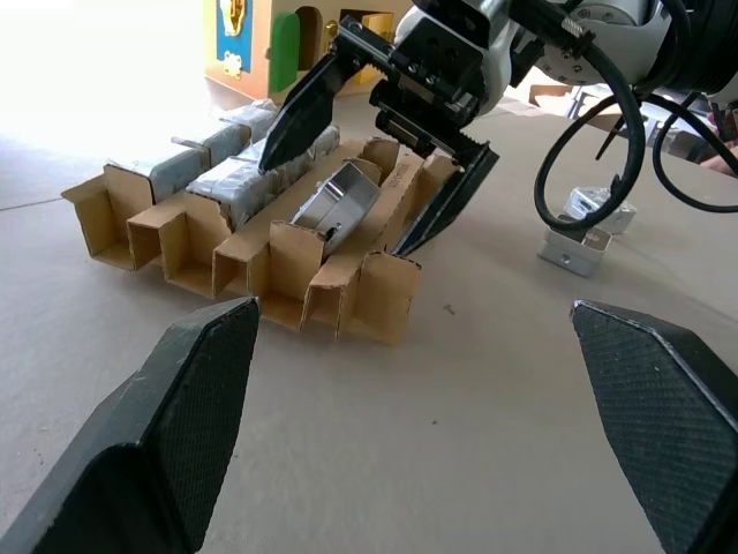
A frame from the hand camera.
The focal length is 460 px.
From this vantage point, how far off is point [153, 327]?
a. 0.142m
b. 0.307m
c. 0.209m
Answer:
c
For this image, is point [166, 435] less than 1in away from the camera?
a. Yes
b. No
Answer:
b
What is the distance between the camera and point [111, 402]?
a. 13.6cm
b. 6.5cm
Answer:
b
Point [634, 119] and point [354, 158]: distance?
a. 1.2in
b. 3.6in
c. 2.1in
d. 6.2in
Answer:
d
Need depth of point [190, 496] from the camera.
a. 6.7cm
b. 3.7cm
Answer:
a
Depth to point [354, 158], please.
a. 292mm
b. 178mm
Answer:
a
